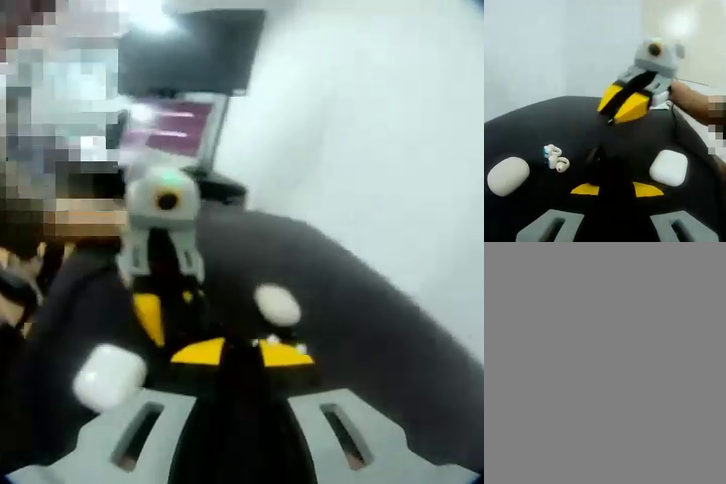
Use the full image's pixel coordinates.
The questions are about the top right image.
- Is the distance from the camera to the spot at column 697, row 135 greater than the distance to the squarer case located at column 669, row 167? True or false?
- true
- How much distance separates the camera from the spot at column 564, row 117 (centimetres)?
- 37 centimetres
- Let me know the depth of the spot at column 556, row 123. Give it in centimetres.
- 31 centimetres
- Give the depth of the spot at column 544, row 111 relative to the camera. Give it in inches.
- 17 inches
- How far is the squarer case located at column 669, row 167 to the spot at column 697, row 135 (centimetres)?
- 19 centimetres
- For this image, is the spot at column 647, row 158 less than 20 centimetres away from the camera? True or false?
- true
